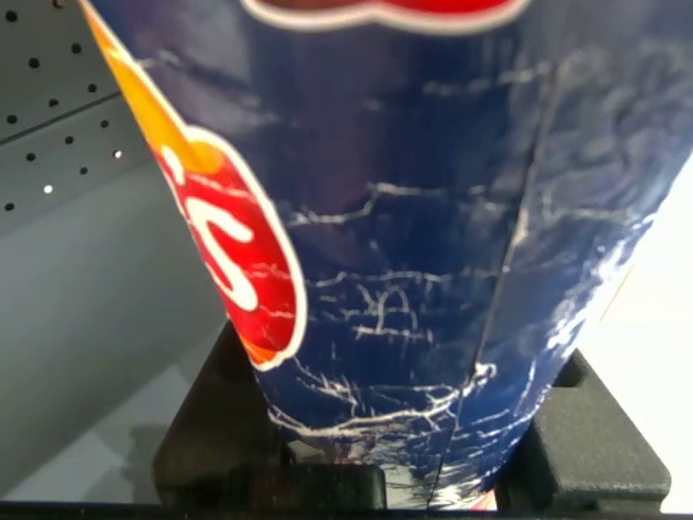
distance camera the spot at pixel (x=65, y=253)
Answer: Its depth is about 0.270 m.
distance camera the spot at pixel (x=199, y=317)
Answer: Its depth is about 0.254 m.
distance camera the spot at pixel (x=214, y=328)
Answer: Its depth is about 0.250 m.
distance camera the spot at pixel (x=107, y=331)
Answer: Its depth is about 0.241 m.
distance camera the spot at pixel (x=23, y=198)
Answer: Its depth is about 0.289 m.
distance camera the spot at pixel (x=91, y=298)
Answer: Its depth is about 0.252 m.
